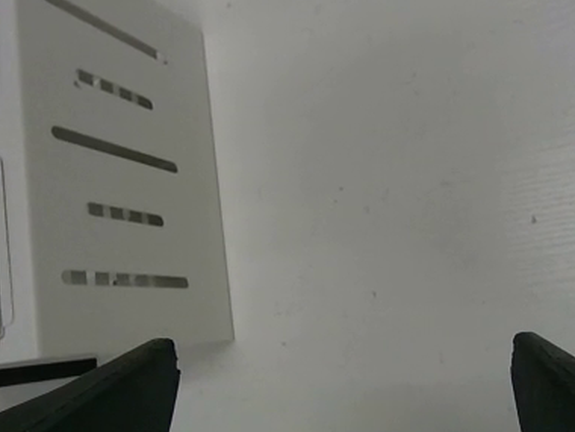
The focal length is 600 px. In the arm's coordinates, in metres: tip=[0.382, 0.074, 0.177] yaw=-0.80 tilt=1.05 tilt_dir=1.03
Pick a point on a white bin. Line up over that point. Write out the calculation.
White bin: pixel (50, 202)
Spot straight below the gripper: (486, 343)
Offset right in the picture ≈ -0.149 m
Offset up in the picture ≈ 0.059 m
Picture right, in the arm's axes = (cos(yaw), sin(yaw)) = (cos(-0.80), sin(-0.80)) = (0.697, -0.717)
Picture up, in the arm's axes = (-sin(yaw), cos(yaw)) = (0.717, 0.697)
Move = offset right * picture right + offset up * picture up = -0.149 * (0.697, -0.717) + 0.059 * (0.717, 0.697) = (-0.062, 0.148) m
Target = tip + move = (0.382, 0.074) + (-0.062, 0.148) = (0.320, 0.222) m
Distance to move = sqrt((-0.062)^2 + 0.148^2) = 0.160 m
Lined up before the move (within 0.02 m)? 0.160 >= 0.02, so no
